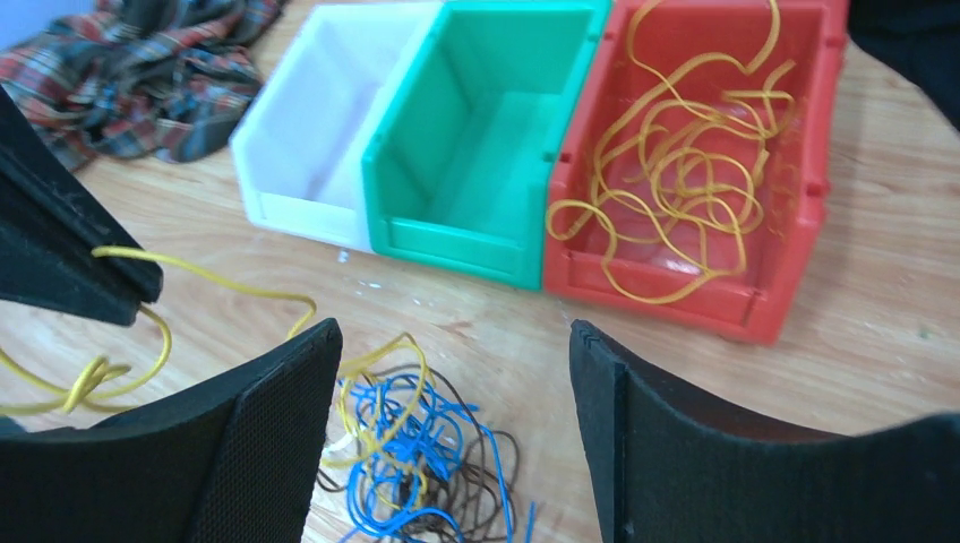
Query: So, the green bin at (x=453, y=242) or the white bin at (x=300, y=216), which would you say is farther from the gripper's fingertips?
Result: The white bin.
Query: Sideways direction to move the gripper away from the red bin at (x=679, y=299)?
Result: Left.
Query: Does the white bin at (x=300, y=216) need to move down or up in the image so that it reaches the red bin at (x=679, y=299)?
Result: Down.
